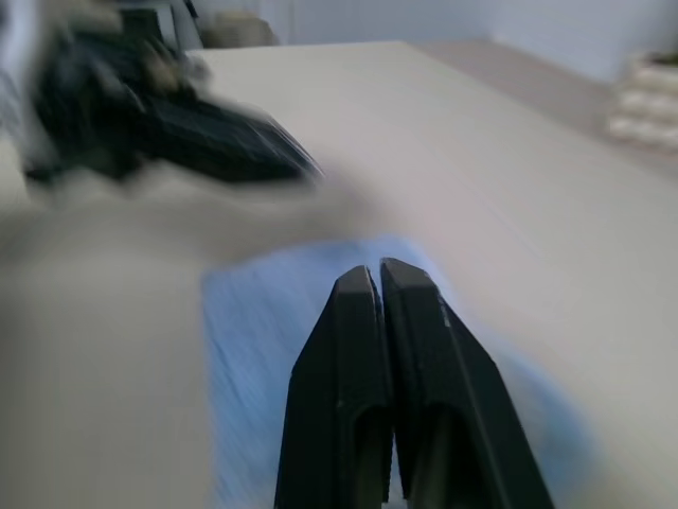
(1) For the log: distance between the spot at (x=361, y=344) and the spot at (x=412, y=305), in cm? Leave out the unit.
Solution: 1.2
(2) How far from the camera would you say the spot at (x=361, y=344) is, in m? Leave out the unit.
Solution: 0.067
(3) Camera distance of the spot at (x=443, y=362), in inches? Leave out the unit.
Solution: 2.5
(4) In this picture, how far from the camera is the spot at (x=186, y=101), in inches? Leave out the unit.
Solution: 6.7
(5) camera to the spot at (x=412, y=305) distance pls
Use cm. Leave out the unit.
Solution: 7.1
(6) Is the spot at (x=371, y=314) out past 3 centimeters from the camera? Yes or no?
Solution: yes
